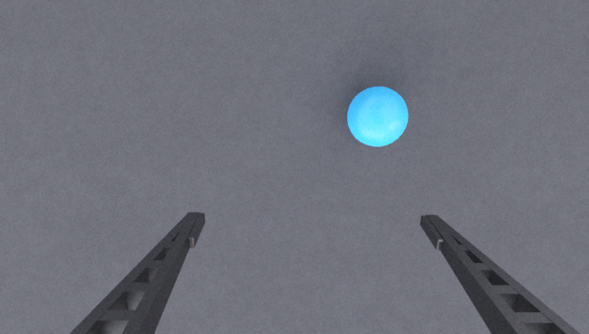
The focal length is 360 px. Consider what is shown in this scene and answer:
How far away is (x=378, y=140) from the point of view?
22.7 centimetres

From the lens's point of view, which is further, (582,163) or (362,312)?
(362,312)

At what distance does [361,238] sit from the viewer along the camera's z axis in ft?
0.973

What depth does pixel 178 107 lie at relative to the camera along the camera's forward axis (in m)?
0.252

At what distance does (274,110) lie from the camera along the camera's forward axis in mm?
255

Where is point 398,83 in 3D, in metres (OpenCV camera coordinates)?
(0.072, -0.058, 0.249)

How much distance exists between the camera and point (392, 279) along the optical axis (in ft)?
1.027

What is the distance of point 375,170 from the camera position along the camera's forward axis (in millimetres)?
274

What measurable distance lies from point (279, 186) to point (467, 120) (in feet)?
0.480

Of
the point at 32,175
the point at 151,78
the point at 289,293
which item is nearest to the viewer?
the point at 151,78

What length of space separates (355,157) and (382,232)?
0.070m

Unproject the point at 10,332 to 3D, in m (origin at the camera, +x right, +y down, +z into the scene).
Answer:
(-0.259, 0.151, 0.327)

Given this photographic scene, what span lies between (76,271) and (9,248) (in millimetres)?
54

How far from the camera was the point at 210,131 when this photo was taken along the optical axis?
25.9 cm

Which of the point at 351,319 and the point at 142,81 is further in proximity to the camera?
the point at 351,319

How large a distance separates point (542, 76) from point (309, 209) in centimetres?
19.0

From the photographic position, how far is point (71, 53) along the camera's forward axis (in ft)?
0.779
